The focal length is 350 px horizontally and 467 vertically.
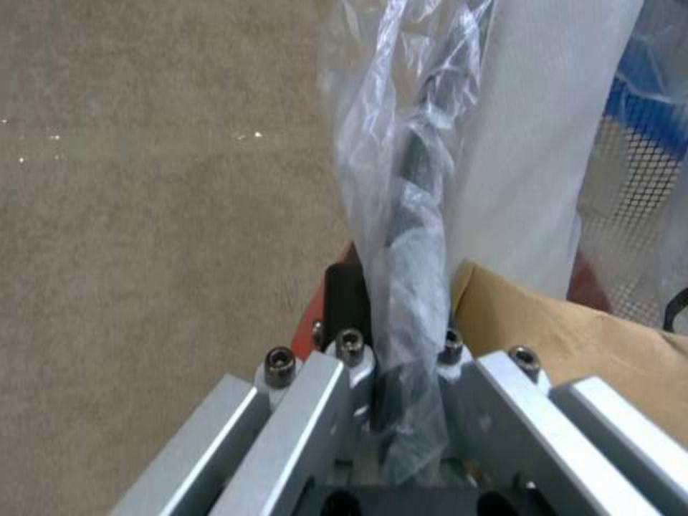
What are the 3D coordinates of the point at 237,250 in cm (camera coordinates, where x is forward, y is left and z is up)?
(48.9, 14.7, 0.7)

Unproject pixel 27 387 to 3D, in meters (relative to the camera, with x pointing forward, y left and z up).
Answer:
(0.359, 0.324, -0.100)

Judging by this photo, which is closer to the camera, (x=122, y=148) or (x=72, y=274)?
(x=72, y=274)

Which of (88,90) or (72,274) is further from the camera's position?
(88,90)

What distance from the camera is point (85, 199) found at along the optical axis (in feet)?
1.473

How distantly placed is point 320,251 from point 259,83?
0.888 ft

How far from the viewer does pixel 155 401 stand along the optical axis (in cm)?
39.0

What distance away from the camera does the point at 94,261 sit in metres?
0.424

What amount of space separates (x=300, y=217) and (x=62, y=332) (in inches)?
12.26

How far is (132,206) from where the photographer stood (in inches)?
18.31

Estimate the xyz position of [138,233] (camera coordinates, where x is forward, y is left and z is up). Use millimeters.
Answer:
(454, 265, 24)

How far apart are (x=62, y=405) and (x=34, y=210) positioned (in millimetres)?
191

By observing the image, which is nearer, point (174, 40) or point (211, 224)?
point (211, 224)

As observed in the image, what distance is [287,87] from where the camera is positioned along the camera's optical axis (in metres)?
0.647

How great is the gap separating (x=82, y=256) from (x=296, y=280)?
26.2 centimetres

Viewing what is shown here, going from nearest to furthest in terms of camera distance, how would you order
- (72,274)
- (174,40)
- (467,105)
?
(467,105) → (72,274) → (174,40)

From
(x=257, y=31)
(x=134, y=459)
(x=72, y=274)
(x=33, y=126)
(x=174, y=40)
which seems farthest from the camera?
(x=257, y=31)

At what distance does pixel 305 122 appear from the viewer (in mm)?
626

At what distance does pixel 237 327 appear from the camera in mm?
449

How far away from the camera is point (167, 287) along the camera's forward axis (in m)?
0.439

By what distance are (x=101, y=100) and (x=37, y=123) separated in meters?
0.080

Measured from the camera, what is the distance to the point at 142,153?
500 mm

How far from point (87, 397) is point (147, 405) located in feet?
0.194
